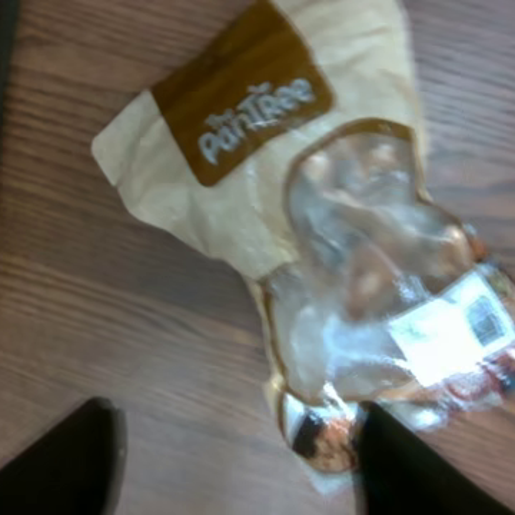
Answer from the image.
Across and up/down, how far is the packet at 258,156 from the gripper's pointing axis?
0.4 inches to the right, 1.0 inches up
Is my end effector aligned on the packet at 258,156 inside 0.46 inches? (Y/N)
N
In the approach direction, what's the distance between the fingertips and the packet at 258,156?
4.8 inches
